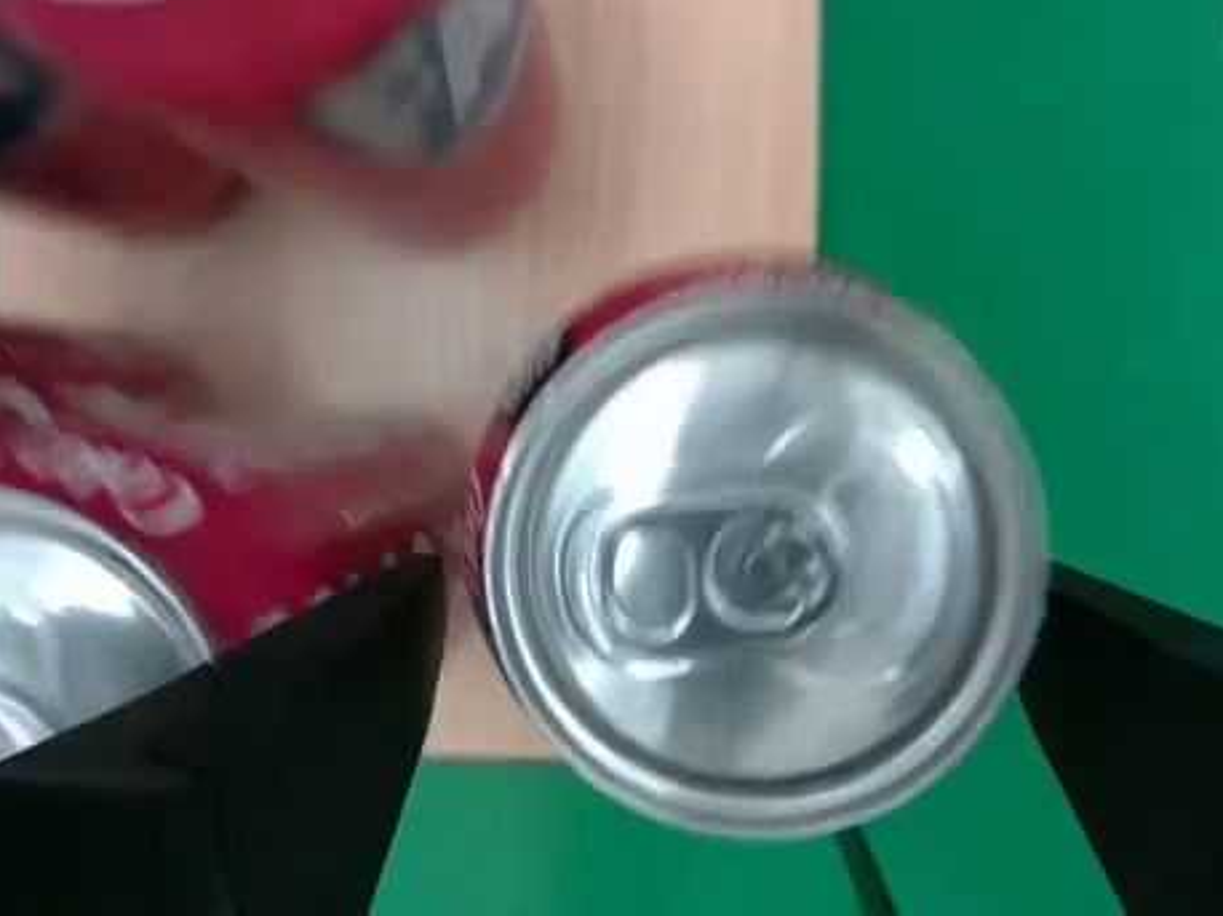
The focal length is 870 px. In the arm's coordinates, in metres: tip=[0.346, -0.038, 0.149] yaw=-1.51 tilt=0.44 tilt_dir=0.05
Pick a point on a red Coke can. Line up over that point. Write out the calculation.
Red Coke can: pixel (353, 65)
Where the gripper would land: (724, 594)
Error right in the image ≈ -0.042 m
Error up in the image ≈ 0.059 m
Image right, in the arm's axes = (cos(yaw), sin(yaw)) = (cos(-1.51), sin(-1.51)) = (0.061, -0.998)
Image up, in the arm's axes = (-sin(yaw), cos(yaw)) = (0.998, 0.061)
Move = error right × image right + error up × image up = -0.042 × (0.061, -0.998) + 0.059 × (0.998, 0.061) = (0.056, 0.046) m
Target = tip + move = (0.346, -0.038) + (0.056, 0.046) = (0.402, 0.008) m
Distance to move = √(0.056² + 0.046²) = 0.072 m
Lined up before moving (within 0.02 m)? 0.072 ≥ 0.02, so no
